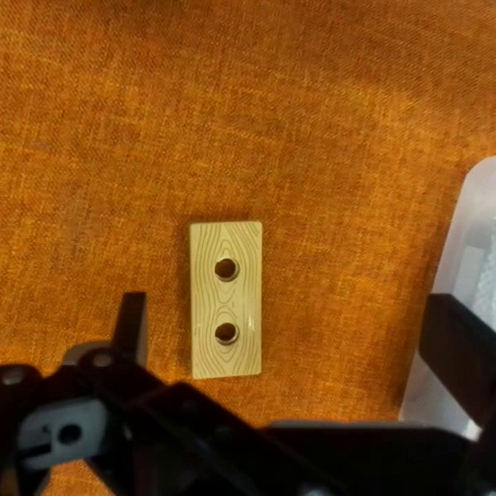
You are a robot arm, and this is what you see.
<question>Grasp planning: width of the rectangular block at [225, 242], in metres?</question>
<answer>0.040m</answer>
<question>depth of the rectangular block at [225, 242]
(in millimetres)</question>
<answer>277mm</answer>
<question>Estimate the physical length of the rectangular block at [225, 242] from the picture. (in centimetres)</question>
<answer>8.9cm</answer>
